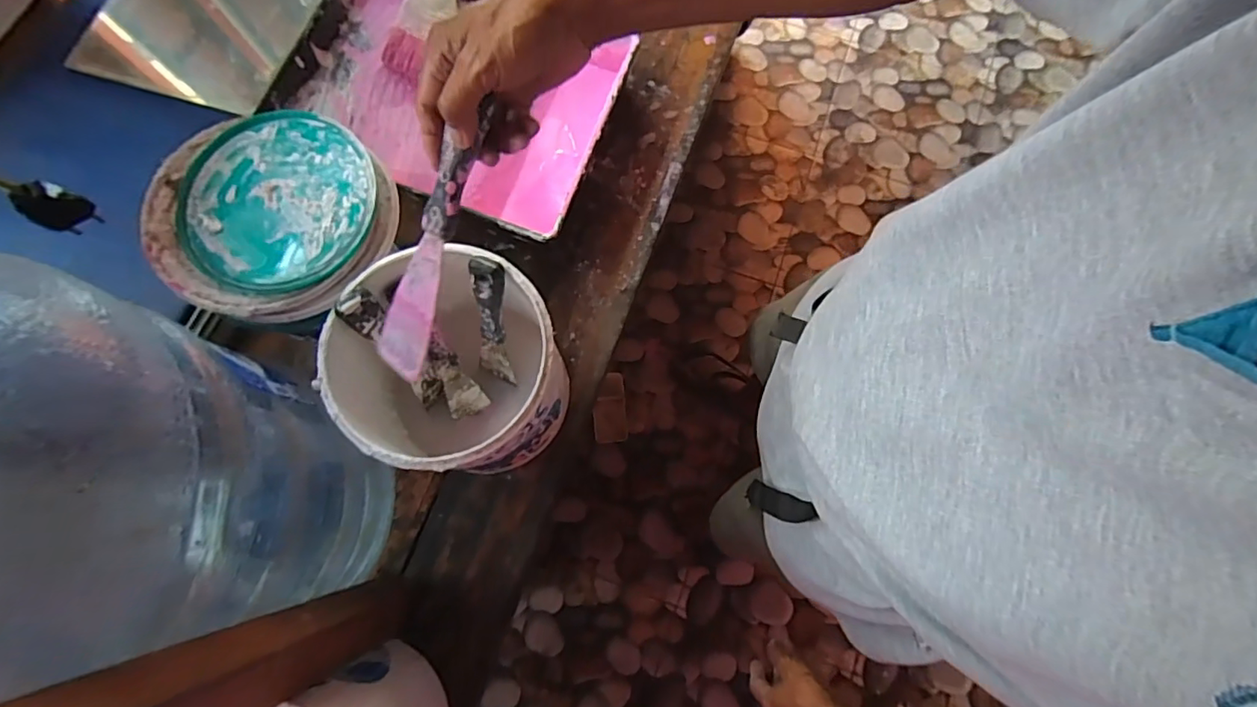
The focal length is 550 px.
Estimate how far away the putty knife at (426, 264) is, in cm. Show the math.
Opposite edges: (486, 96), (400, 376)
Real size across the line of sight ≈ 20.0 cm
Size in pixels = sqrt((486 - 400)^2 + (376 - 96)^2) = 293 px
Distance from the camera = focal length * real size / size in pixels = 550 * 20.0 / 293 = 37.5 cm
